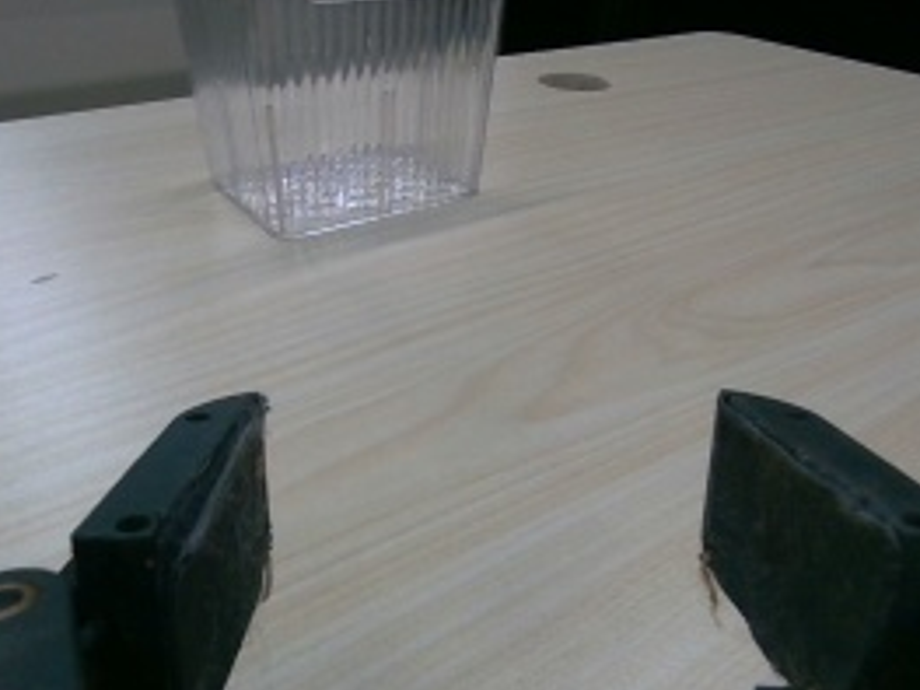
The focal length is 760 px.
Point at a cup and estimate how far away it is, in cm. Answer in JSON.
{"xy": [337, 89], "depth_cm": 26.8}
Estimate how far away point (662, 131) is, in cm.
43.0
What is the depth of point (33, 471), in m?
0.183
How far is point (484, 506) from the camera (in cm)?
18.1
